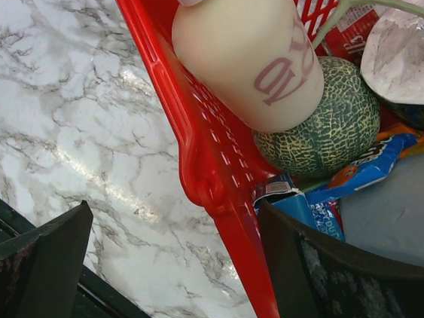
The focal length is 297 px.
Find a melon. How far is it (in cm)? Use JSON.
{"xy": [327, 124], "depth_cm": 24.7}
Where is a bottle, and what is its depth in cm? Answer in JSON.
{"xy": [251, 56], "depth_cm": 16.9}
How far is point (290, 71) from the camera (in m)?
0.19
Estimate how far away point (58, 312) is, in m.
0.11
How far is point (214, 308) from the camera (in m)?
0.39
